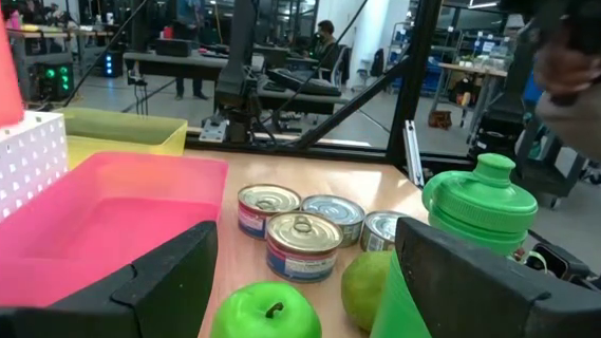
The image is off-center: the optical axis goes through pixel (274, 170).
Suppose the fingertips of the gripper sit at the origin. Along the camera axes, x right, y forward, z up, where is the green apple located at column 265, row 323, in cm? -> [-1.6, 10.8, -7.8]
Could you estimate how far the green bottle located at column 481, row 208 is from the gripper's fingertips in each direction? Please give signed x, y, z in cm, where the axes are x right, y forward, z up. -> [9.4, 6.1, 0.0]
